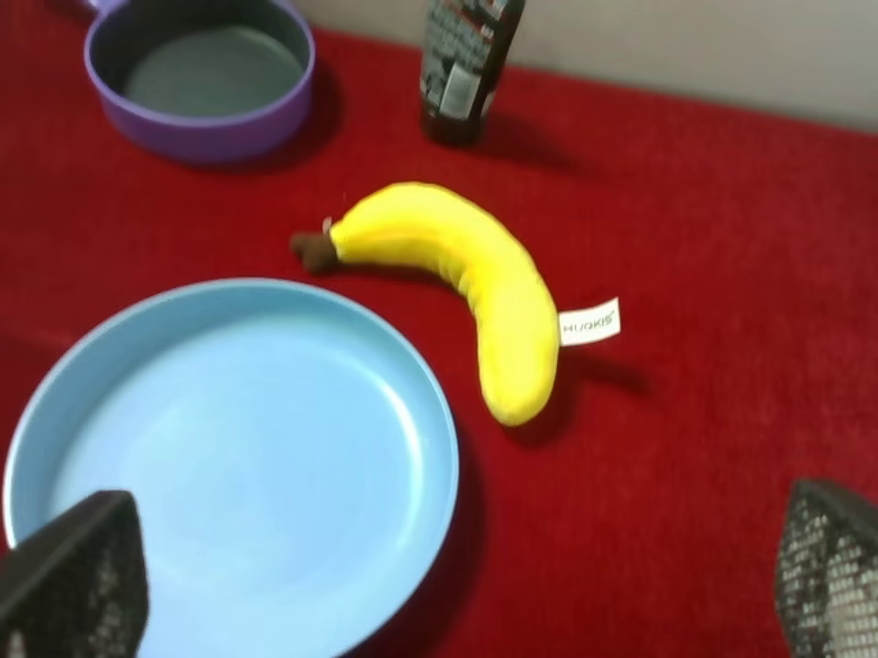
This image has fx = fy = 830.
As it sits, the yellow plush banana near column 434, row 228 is 4.9 centimeters tall.
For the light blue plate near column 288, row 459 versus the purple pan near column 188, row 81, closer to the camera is the light blue plate.
